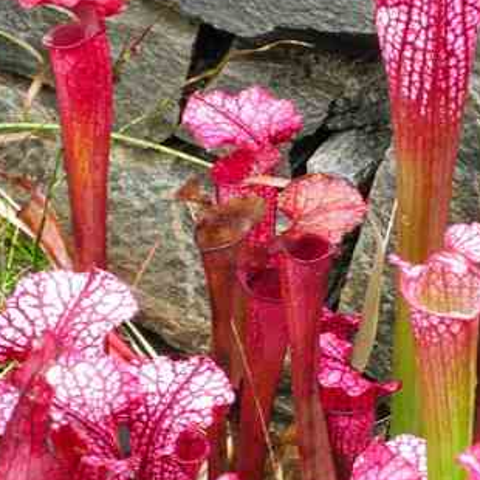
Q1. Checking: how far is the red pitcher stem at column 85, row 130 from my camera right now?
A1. 1.30m.

